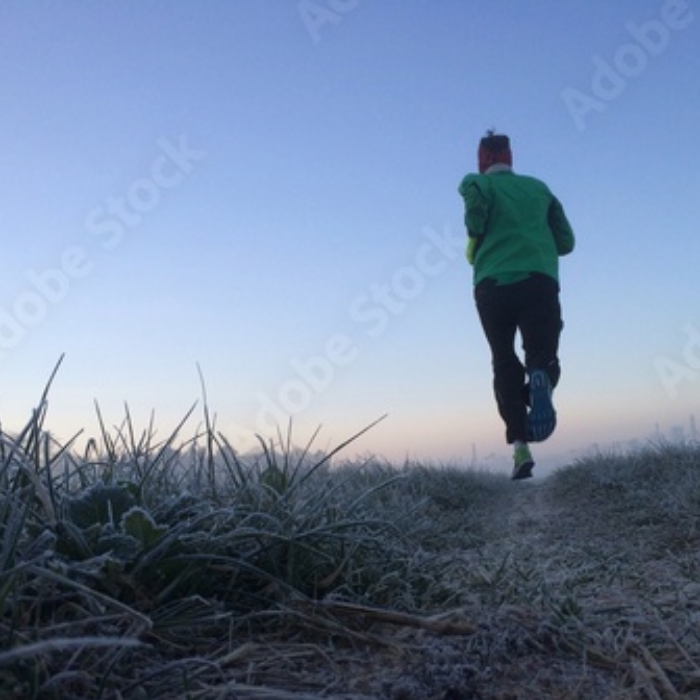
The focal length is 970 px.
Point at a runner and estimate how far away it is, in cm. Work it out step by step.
Location: (517, 290)
Opposite edges: (501, 136), (530, 473)
Span in the image = √((530 − 501)² + (473 − 136)²) = 338 px
Real span ≈ 164.8 cm
Depth = focal length × real span / span in the image = 970 × 164.8 / 338 = 472.9 cm
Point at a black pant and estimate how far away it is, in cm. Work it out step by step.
Location: (534, 332)
Opposite edges: (515, 440), (523, 280)
Span in the image = √((523 − 515)² + (440 − 280)²) = 160 px
Real span ≈ 78.3 cm
Depth = focal length × real span / span in the image = 970 × 78.3 / 160 = 474.7 cm
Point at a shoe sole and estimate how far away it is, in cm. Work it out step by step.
Location: (540, 409)
Opposite edges: (540, 371), (540, 440)
Span in the image = 440 − 371 = 69 px
Real span ≈ 33.1 cm
Depth = focal length × real span / span in the image = 970 × 33.1 / 69 = 465.3 cm
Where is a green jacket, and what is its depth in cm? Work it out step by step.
Location: (513, 226)
Opposite edges: (476, 173), (557, 280)
Span in the image = √((557 − 476)² + (280 − 173)²) = 134 px
Real span ≈ 65.1 cm
Depth = focal length × real span / span in the image = 970 × 65.1 / 134 = 471.2 cm
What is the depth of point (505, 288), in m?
4.69
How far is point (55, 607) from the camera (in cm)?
207.2
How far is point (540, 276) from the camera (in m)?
4.67
